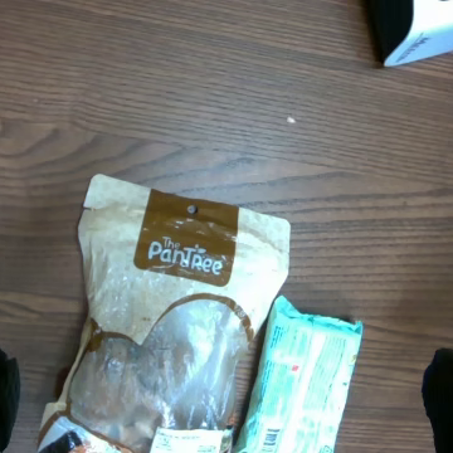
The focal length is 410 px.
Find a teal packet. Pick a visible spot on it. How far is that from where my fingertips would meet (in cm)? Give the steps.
Where the fingertips would meet: at (205, 372), depth: about 9.5 cm
Teal packet: at (300, 391), depth: about 30.8 cm
Forward = object depth - fingertip depth = 30.8 - 9.5 = 21.3 cm
Right of the fingertips: about 6.9 cm
Down from the fingertips: about 9.0 cm
Distance = sqrt(forward^2 + right^2 + down^2) = sqrt(21.3^2 + 6.9^2 + 9.0^2) = 24.1 cm
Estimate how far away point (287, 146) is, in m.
0.328
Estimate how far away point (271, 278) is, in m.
0.305
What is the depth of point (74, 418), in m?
0.278
